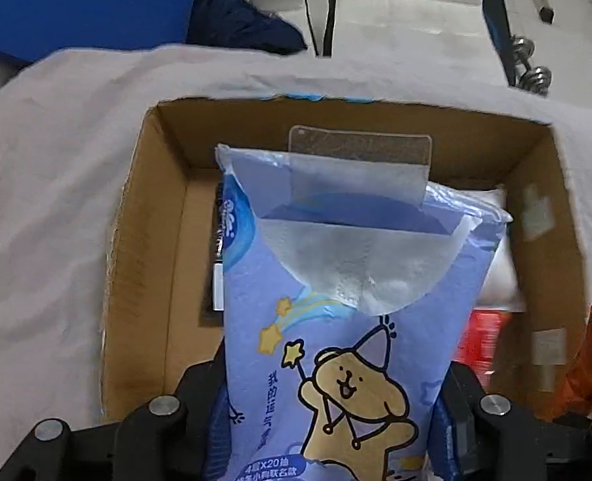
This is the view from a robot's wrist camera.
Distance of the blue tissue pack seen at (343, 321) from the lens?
The distance between the camera and the blue tissue pack seen at (343, 321) comes out to 8cm.
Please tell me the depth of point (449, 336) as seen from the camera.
Measured from the camera, point (449, 336) is 8cm away.
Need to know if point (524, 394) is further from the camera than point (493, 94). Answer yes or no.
no
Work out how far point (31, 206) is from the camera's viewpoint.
Measured from the camera, point (31, 206) is 36cm away.
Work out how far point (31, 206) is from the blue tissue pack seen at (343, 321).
Measured in 3D, the distance from point (31, 206) to the blue tissue pack seen at (343, 321) is 41cm.
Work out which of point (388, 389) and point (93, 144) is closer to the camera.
In the depth comparison of point (388, 389) and point (93, 144), the closer one is point (388, 389).
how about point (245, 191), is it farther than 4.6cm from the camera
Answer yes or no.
yes
